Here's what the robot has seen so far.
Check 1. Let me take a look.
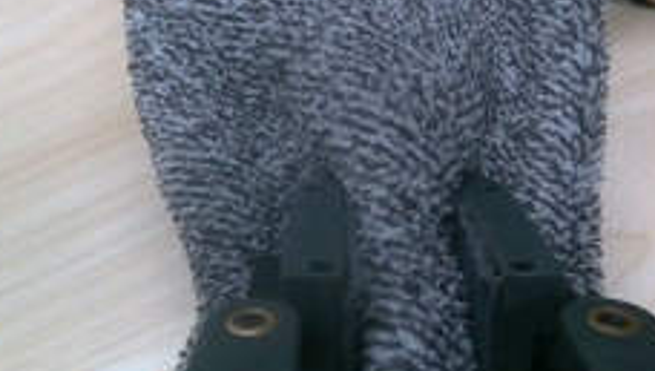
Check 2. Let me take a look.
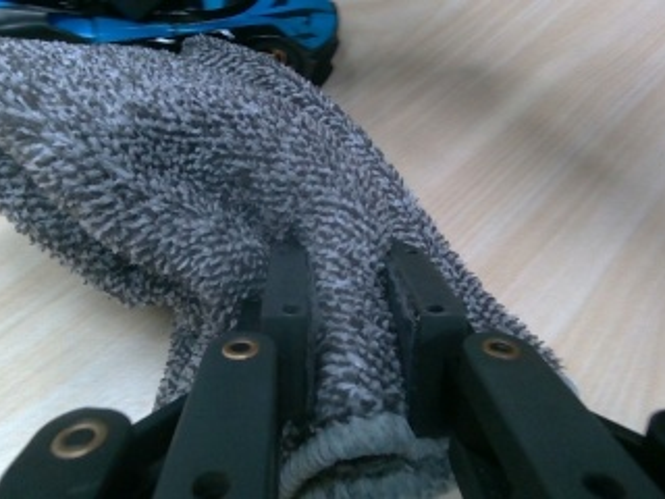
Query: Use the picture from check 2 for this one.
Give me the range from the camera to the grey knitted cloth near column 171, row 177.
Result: 8.6 centimeters
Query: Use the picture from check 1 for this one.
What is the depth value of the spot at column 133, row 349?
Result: 13.6 centimeters
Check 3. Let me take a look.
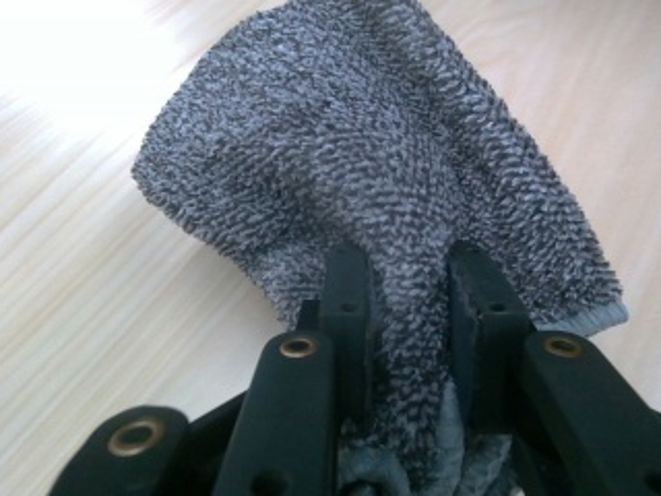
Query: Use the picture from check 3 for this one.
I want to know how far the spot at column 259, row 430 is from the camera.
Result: 5.4 centimeters
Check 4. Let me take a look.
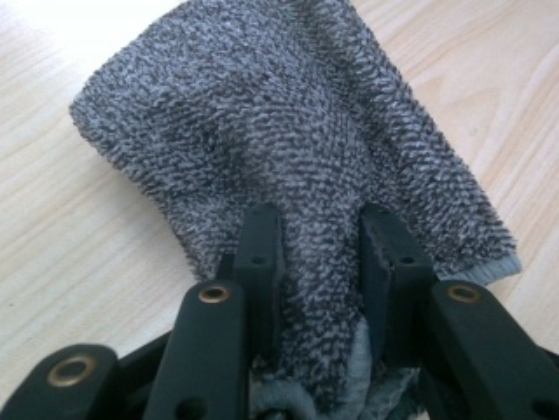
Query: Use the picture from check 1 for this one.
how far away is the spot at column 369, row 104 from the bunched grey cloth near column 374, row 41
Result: 1.0 centimeters
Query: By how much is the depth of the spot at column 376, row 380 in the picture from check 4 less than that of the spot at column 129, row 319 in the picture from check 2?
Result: 2.7 centimeters
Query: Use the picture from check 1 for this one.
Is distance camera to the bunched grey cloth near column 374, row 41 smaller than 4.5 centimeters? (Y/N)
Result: N
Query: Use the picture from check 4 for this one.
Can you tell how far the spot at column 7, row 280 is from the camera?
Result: 12.7 centimeters
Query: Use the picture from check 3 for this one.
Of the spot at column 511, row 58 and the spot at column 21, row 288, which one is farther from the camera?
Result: the spot at column 511, row 58
